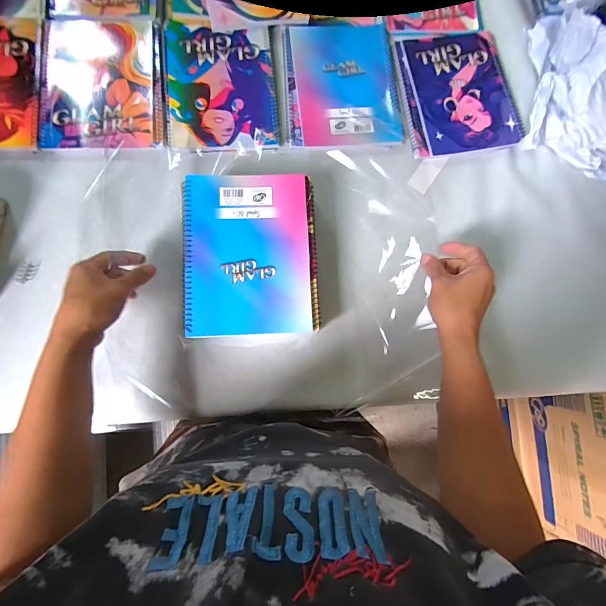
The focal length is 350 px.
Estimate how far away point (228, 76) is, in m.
0.50
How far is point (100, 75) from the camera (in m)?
0.48
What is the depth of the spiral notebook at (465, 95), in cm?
52.9
